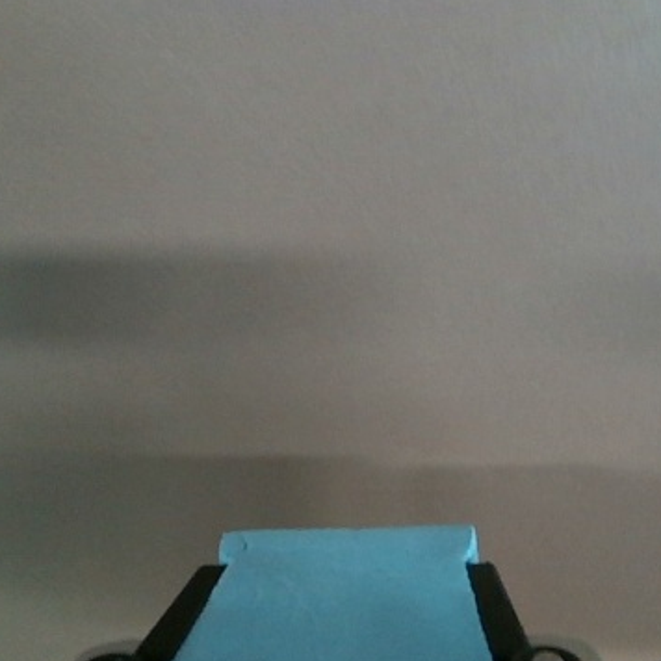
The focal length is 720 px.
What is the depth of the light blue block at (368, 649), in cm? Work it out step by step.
Physical size ≈ 5.1 cm
Endpoints: (181, 649), (487, 649)
Apparent size = 487 − 181 = 306 px
Depth = focal length × physical size / apparent size = 720 × 5.1 / 306 = 12.0 cm
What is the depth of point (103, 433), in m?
0.257
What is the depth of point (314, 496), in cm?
25.6
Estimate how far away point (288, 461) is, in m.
0.254
